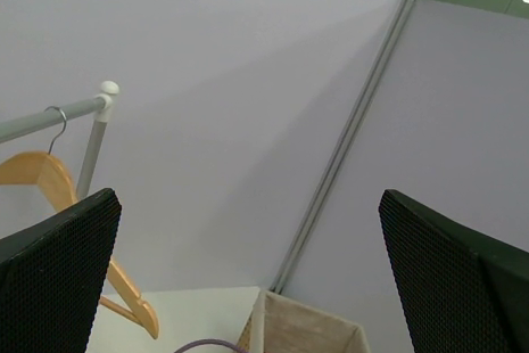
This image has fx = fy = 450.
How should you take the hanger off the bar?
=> Grip it firmly and lift the hook clear.
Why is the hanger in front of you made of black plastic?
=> It isn't black plastic; the hanger is a light brown, wood-like colour with a metal hook.
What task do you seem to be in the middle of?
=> I seem to be working around a clothes rack, perhaps to handle a hanger, though the photo doesn't make the exact task certain.
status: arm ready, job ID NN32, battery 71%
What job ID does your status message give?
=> The job ID is NN32.
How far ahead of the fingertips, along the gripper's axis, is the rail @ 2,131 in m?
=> 0.22 meters from the fingertips.
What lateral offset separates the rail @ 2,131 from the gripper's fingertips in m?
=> Approximately 0.26 meters to the left.
